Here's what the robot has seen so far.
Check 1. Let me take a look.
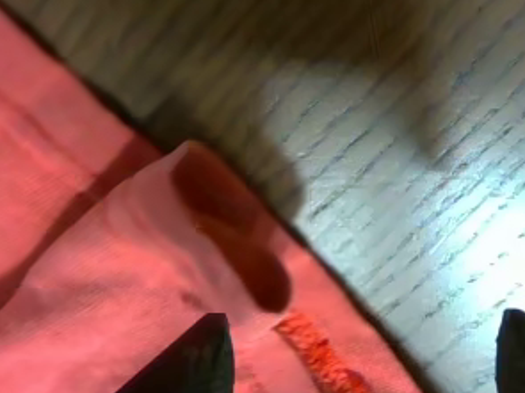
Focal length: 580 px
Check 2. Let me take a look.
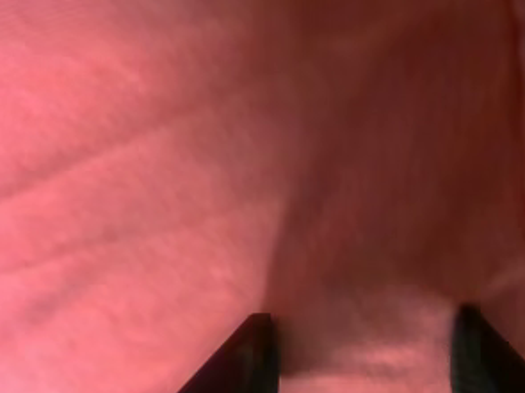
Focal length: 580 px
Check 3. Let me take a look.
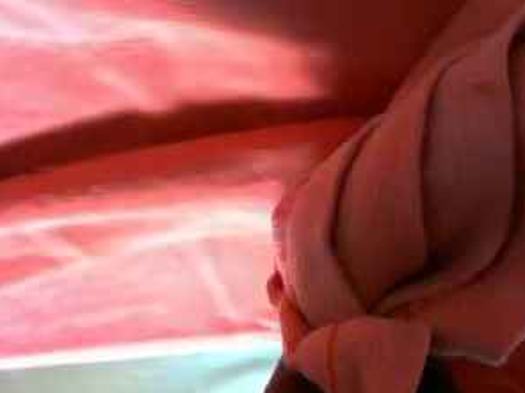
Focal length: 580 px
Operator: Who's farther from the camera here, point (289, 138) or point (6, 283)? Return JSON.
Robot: {"result": "point (6, 283)"}
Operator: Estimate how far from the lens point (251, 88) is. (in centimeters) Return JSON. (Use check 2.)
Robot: {"result_cm": 8.8}
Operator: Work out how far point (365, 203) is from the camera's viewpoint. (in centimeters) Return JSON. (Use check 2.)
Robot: {"result_cm": 8.9}
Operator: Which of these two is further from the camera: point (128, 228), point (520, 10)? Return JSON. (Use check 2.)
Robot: {"result": "point (128, 228)"}
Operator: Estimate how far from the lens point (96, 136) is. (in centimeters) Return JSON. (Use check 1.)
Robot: {"result_cm": 11.9}
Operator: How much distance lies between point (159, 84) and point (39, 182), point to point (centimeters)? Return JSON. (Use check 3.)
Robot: {"result_cm": 3.1}
